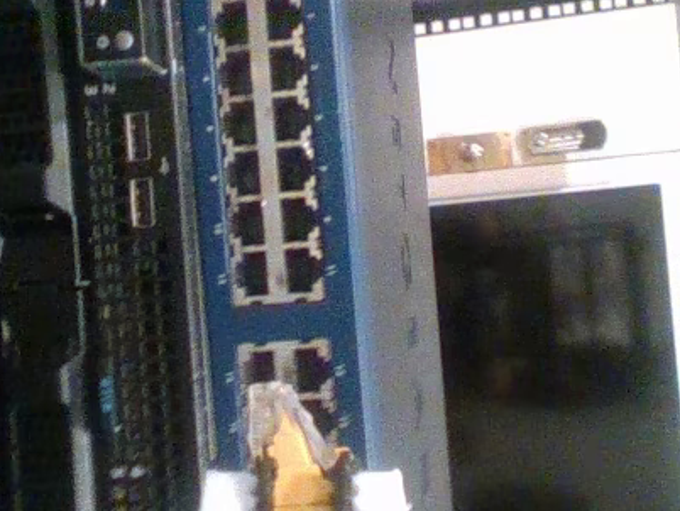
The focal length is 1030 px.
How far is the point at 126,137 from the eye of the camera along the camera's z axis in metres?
0.285

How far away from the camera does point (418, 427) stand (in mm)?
381

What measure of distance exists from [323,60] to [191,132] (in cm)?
4.2

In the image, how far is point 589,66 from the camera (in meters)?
0.708

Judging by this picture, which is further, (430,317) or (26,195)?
(430,317)

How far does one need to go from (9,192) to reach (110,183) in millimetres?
28

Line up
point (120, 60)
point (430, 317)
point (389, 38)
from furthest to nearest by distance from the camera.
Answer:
point (430, 317), point (389, 38), point (120, 60)

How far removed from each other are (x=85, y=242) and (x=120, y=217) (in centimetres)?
1.2

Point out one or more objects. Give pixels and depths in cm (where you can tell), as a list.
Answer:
- blue network switch (352,210): 28.7 cm
- cable (296,506)
- clear plug (271,417)

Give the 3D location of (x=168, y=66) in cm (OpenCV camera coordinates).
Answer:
(-4.7, -5.2, 28.2)

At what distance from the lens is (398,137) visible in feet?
1.280

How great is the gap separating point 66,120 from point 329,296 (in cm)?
8.8

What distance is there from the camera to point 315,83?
28.7 cm

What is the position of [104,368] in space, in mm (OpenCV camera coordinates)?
(-65, 31, 281)

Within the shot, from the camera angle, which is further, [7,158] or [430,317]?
[430,317]

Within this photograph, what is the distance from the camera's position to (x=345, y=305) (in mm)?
283

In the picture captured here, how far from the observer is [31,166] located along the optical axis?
0.932ft

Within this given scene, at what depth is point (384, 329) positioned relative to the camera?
319mm
